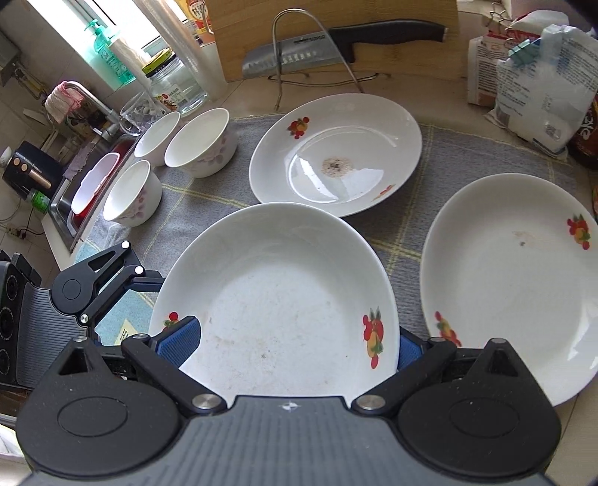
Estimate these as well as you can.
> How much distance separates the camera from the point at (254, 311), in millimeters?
172 mm.
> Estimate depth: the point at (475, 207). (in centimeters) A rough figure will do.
19 cm.
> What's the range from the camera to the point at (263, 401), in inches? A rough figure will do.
2 in.
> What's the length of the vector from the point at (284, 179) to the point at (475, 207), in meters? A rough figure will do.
0.20 m.
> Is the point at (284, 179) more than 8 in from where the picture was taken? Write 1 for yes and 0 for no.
1
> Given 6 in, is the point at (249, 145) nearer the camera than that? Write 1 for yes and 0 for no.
0
